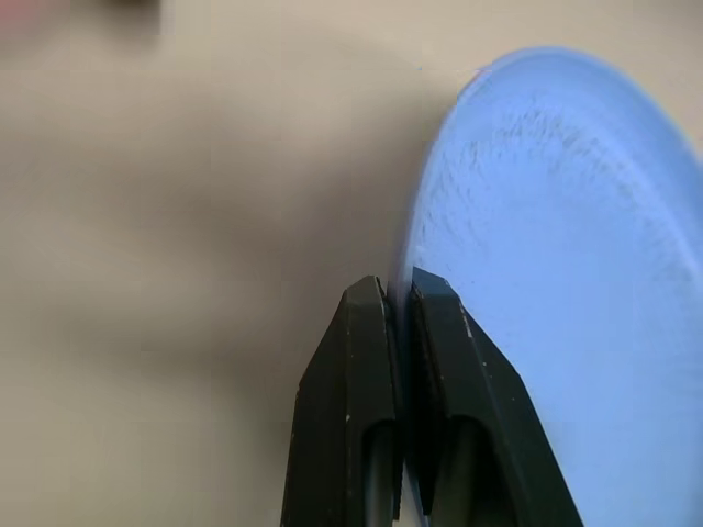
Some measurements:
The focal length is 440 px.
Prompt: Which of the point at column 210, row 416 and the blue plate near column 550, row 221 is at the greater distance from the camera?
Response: The blue plate near column 550, row 221

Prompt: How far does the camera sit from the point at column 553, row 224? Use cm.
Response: Approximately 15.1 centimetres

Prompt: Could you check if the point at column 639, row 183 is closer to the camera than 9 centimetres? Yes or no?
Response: No

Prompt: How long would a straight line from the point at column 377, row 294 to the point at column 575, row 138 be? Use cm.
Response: Approximately 12.9 centimetres

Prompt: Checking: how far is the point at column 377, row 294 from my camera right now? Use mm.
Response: Approximately 79 millimetres

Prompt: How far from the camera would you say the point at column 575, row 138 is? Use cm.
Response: Approximately 16.4 centimetres

